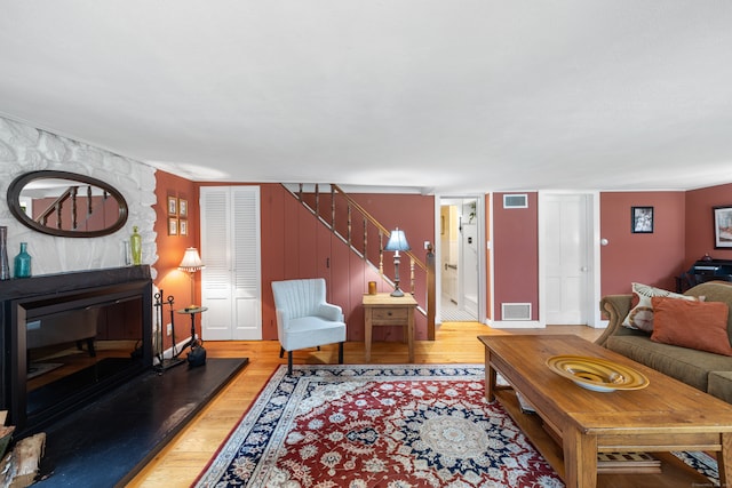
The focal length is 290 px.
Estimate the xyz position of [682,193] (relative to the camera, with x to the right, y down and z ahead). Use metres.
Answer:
(4.89, -0.78, 4.52)

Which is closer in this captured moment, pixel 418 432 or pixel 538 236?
pixel 418 432

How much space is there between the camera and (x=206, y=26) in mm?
1082

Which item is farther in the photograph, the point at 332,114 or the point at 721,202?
the point at 721,202

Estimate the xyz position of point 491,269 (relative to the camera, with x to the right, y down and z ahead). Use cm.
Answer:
(197, 40, 460)

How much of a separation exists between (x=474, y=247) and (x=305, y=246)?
2.93 m

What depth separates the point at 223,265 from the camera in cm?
398

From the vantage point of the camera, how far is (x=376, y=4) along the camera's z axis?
99cm

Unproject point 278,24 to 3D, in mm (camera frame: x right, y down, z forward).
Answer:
(-323, -810, 1077)

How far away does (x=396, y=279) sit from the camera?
3900 millimetres

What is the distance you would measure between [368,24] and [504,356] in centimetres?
218

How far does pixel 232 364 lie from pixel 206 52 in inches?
116

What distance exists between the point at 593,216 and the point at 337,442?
4.87 metres

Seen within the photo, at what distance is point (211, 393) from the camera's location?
252cm

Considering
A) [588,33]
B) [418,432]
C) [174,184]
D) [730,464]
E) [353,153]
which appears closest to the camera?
[588,33]

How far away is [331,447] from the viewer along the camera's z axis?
1.96 m

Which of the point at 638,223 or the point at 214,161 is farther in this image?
the point at 638,223

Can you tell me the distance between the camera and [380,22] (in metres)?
1.07

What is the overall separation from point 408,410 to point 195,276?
3.20 metres

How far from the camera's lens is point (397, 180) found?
3.76 m

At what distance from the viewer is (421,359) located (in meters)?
3.39

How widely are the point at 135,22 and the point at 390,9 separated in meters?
0.92

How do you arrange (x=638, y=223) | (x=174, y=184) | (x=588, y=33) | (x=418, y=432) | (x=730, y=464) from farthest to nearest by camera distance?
(x=638, y=223)
(x=174, y=184)
(x=418, y=432)
(x=730, y=464)
(x=588, y=33)
